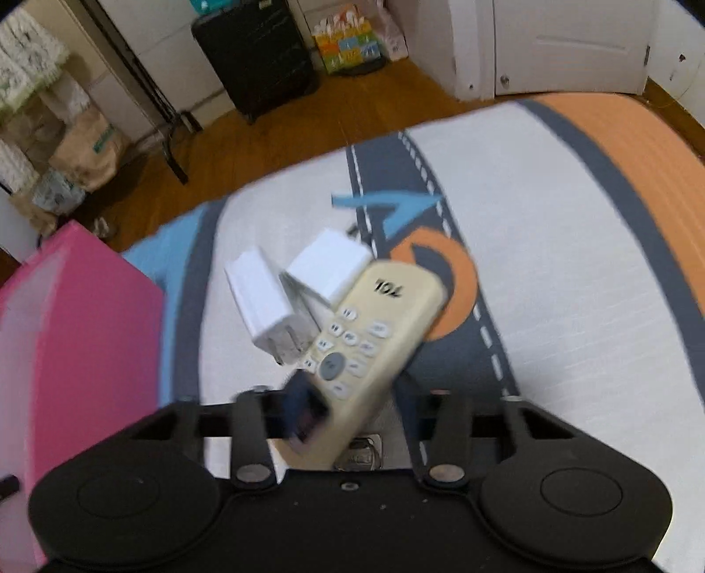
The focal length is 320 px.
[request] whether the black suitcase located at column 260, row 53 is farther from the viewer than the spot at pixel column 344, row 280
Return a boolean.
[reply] True
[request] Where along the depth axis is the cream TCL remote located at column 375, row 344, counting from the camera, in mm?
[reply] 156 millimeters
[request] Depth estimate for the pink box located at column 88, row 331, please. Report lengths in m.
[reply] 0.160 meters
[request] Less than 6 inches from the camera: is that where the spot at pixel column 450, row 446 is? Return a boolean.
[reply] True
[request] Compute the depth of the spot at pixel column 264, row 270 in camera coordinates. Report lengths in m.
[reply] 0.175 meters
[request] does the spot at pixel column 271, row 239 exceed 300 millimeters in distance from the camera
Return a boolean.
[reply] False
